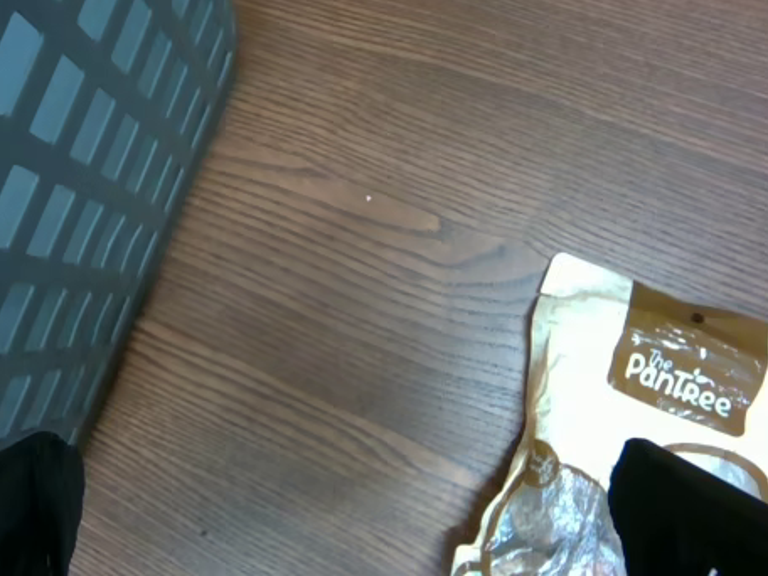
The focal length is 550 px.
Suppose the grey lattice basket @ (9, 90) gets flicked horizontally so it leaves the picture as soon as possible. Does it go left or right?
left
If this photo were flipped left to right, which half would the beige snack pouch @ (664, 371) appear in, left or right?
left
